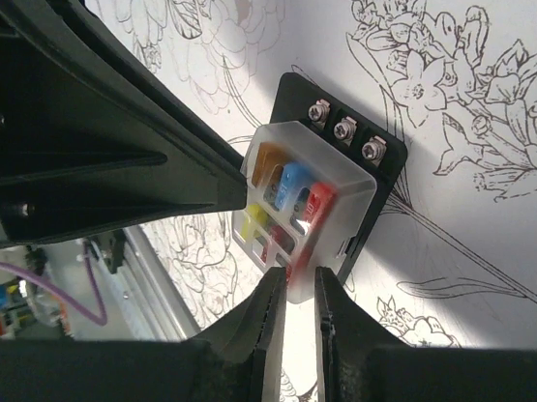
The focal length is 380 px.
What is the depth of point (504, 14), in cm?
10.4
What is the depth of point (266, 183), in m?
0.152
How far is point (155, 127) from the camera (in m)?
0.121
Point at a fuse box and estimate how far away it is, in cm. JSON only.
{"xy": [312, 194], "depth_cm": 13.3}
